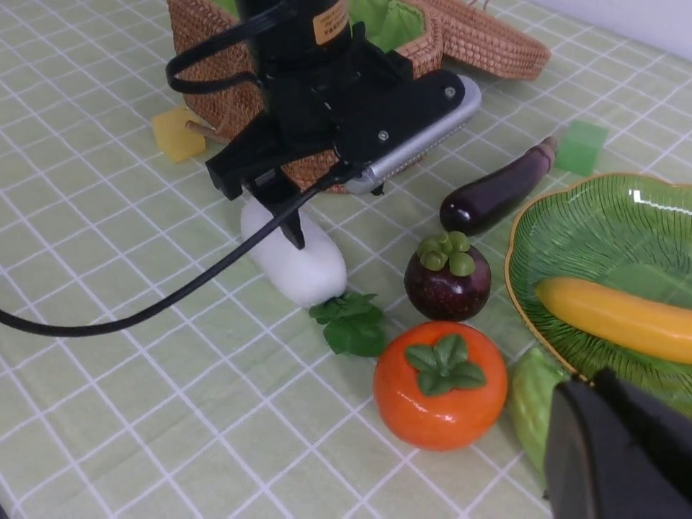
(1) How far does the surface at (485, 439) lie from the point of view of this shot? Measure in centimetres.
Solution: 43.6 centimetres
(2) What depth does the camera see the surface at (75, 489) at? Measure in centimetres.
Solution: 40.3 centimetres
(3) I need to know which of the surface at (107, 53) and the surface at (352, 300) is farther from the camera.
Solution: The surface at (107, 53)
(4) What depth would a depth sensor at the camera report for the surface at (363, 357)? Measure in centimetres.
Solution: 47.8 centimetres
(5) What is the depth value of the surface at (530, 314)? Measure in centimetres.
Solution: 49.8 centimetres
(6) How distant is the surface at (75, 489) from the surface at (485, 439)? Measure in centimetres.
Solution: 26.4 centimetres
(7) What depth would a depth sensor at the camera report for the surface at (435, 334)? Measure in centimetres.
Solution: 42.2 centimetres
